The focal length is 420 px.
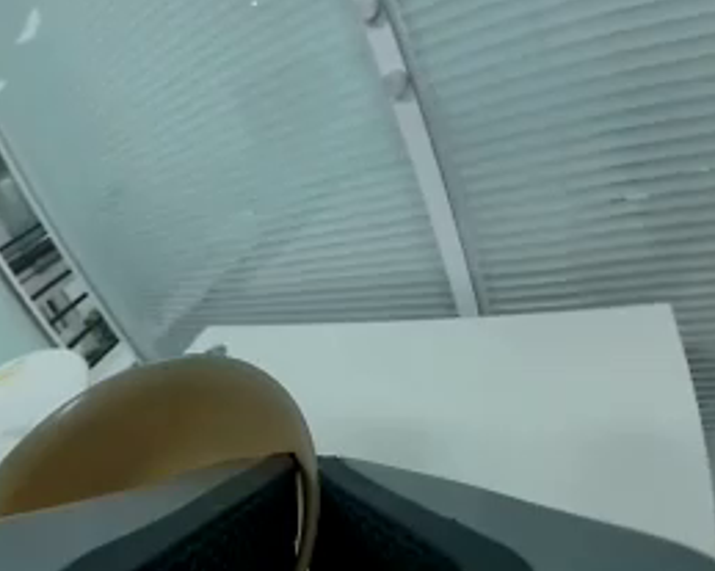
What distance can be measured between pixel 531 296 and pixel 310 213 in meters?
0.38

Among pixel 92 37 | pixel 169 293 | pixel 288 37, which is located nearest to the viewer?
pixel 288 37

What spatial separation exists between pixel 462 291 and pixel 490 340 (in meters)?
0.12

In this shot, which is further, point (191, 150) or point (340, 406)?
point (191, 150)

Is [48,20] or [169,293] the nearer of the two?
[48,20]

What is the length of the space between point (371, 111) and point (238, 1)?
0.840 feet

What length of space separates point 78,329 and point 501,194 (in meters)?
2.55

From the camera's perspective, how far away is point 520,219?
0.56 m

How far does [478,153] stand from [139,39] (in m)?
0.60

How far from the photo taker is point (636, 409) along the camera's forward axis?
0.38 meters

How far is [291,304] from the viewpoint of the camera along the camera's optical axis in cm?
85.2

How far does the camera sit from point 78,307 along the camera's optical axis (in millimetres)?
2230

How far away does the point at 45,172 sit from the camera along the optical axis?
2.970 feet

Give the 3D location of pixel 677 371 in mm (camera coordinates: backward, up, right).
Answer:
(-390, -94, 336)

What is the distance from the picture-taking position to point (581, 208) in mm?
523

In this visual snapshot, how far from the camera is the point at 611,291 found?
573 mm

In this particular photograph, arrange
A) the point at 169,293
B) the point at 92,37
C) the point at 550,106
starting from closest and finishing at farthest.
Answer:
the point at 550,106 → the point at 92,37 → the point at 169,293

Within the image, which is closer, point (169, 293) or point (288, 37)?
point (288, 37)

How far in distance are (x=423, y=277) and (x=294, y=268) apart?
25.1cm

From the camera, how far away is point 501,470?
390mm

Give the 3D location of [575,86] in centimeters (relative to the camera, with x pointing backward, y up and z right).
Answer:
(-43.8, 22.7, 26.3)

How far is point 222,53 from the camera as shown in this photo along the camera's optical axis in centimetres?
56.3

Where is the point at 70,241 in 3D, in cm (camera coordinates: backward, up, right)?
(-105.1, 11.9, -84.5)
